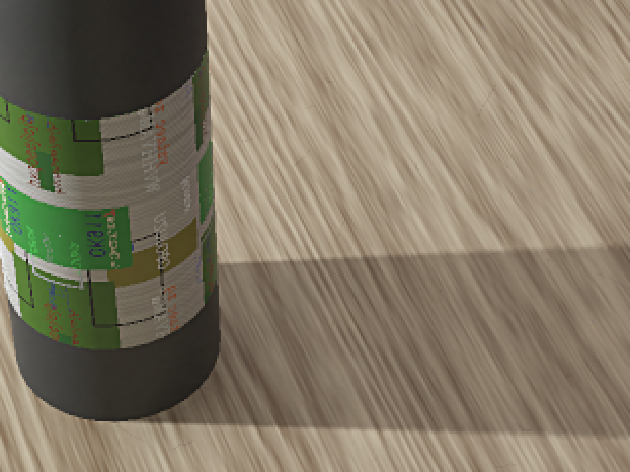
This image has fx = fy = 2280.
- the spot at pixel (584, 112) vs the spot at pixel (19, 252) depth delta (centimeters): 16.1
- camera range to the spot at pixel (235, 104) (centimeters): 94.5
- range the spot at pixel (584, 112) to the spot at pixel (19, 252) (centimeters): 27.2
